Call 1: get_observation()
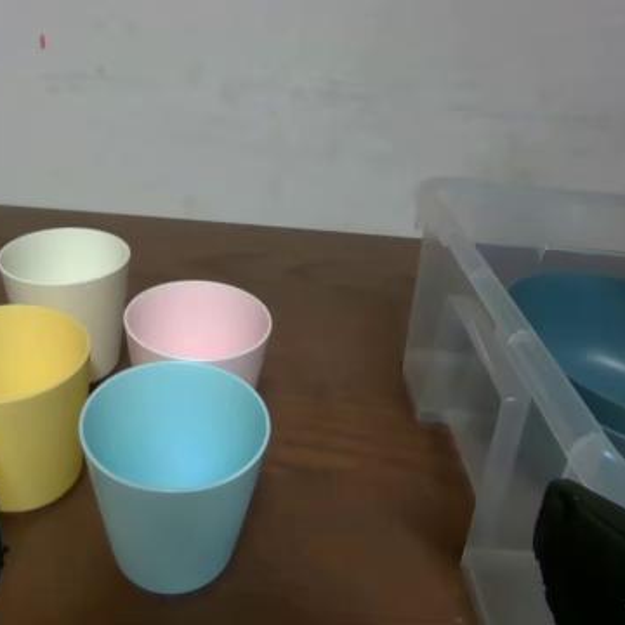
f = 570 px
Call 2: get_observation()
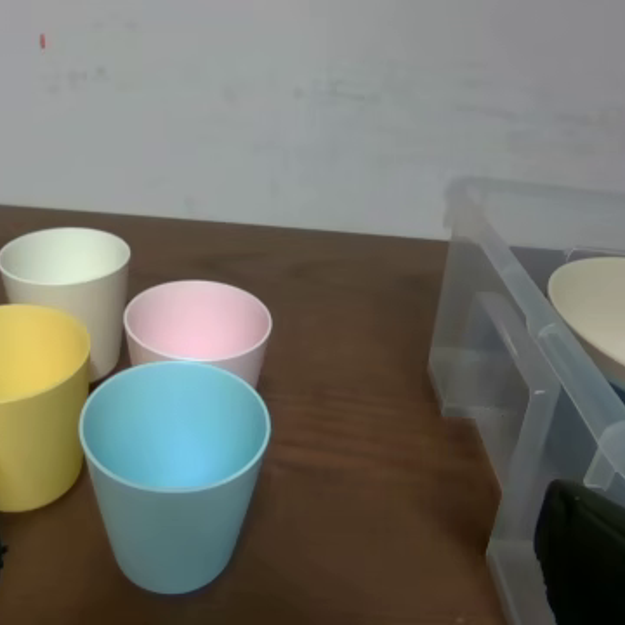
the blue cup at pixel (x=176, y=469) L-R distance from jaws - 0.041 metres to the left
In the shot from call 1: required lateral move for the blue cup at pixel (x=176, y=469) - Left
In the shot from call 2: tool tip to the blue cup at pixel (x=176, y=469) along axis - 0.150 metres
